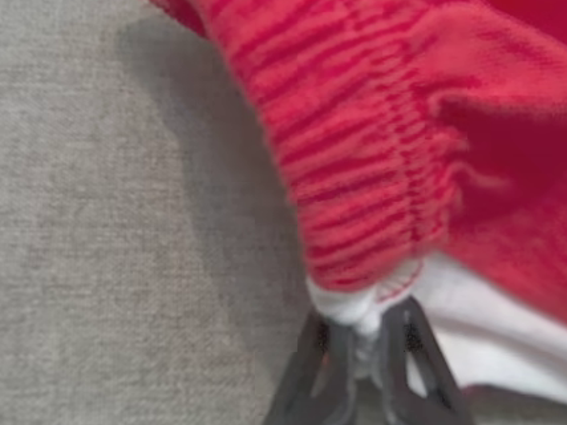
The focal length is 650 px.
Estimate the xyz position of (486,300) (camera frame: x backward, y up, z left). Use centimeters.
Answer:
(-10.5, -1.5, -3.3)

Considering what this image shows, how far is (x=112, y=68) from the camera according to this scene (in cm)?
15.6

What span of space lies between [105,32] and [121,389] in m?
0.092

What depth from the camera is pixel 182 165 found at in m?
0.139

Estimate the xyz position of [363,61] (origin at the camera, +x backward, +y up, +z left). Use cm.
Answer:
(-8.9, 2.0, -1.1)

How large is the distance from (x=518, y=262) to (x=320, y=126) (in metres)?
0.041

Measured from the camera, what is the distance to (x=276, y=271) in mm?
124

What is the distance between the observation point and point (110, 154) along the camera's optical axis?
0.139 meters

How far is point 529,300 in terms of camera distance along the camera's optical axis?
105 mm

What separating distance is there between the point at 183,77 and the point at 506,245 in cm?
8.6

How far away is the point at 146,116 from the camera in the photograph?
0.482ft

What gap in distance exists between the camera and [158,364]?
0.366 ft

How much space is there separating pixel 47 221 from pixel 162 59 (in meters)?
0.052

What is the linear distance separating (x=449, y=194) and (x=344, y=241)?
0.018m

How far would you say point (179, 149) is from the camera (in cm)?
14.1

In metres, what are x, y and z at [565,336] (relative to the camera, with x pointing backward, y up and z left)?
(-0.104, -0.021, -0.046)

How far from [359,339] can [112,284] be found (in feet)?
0.160

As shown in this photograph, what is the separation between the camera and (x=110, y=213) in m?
0.130
